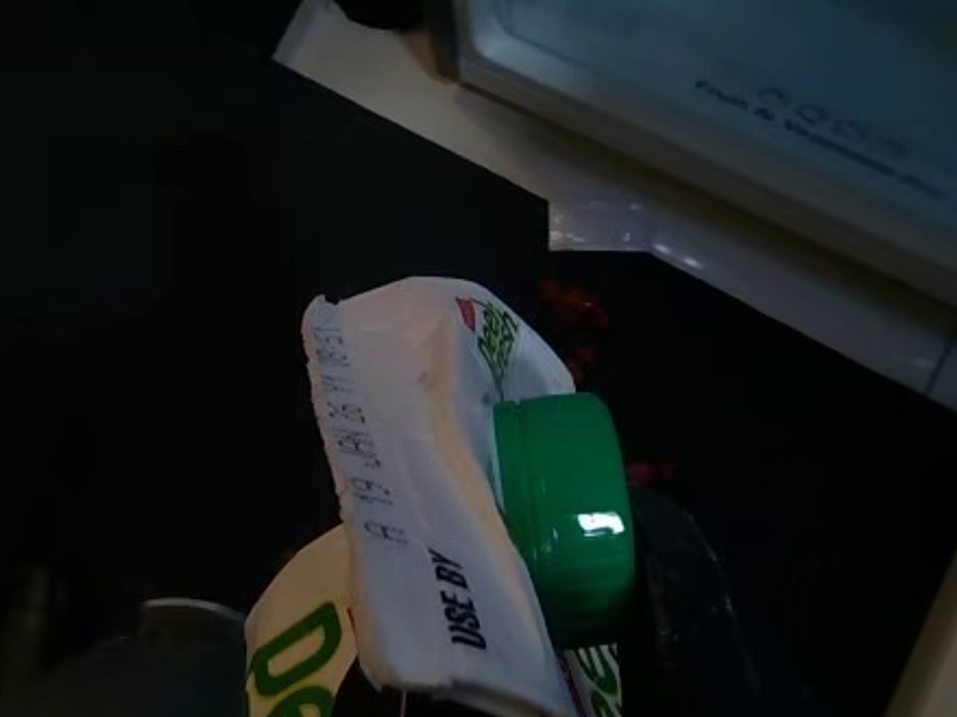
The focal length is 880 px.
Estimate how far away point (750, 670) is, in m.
0.069
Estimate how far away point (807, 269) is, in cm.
63.1
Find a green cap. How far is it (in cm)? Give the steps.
Pixel: (563, 487)
Edges: (547, 398), (588, 643)
Size in the image = sqrt((588 - 547)^2 + (643 - 398)^2) = 248 px
Physical size ≈ 2.5 cm
Distance = focal length * physical size / size in the image = 880 * 2.5 / 248 = 8.9 cm
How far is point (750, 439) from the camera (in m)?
0.618
